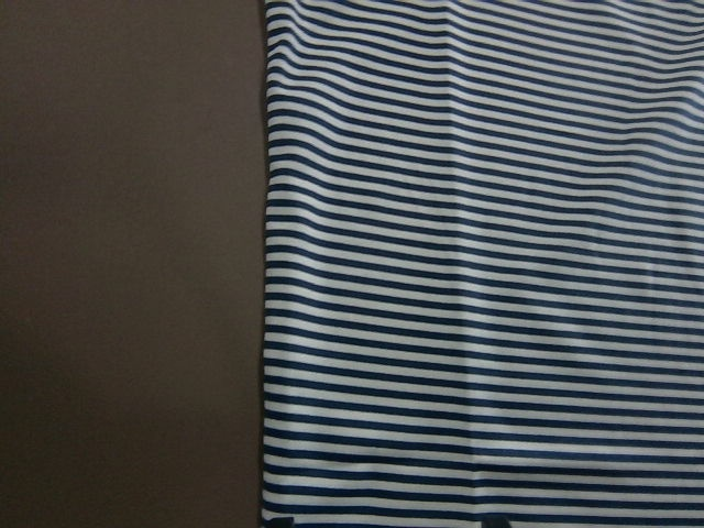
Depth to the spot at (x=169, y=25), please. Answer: Depth: 21.8 centimetres.
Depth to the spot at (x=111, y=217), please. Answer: Depth: 20.0 centimetres.
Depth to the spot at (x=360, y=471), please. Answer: Depth: 20.0 centimetres.
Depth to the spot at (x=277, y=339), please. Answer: Depth: 20.1 centimetres.
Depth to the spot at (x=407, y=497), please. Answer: Depth: 20.2 centimetres.
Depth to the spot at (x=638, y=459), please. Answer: Depth: 22.4 centimetres.
